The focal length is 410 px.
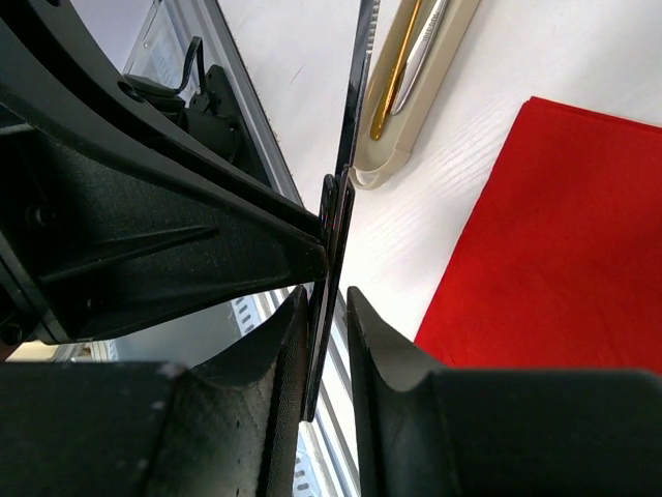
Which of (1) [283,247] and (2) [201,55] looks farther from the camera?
(2) [201,55]

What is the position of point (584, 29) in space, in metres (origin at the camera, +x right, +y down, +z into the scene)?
(0.137, -0.118, 0.217)

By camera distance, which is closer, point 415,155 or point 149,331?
point 415,155

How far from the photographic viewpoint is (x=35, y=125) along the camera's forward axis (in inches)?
3.66

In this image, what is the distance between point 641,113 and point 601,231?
6.1cm

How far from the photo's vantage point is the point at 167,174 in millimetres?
109

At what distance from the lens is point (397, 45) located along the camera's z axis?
0.288 metres

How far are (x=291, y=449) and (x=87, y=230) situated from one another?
85 millimetres

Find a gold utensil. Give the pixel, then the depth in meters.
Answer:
(396, 72), 0.289 meters

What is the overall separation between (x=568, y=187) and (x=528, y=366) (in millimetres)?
103

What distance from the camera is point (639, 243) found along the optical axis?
199 mm

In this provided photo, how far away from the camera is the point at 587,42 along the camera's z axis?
216 millimetres

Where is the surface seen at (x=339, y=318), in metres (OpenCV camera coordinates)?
(0.006, 0.058, 0.334)

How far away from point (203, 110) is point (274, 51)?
0.391 feet

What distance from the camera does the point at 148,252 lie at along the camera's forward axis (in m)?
0.117

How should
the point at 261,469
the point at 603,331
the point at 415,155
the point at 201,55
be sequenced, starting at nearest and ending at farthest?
the point at 261,469
the point at 603,331
the point at 415,155
the point at 201,55

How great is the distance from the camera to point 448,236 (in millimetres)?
270

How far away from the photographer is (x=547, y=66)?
22.9 cm
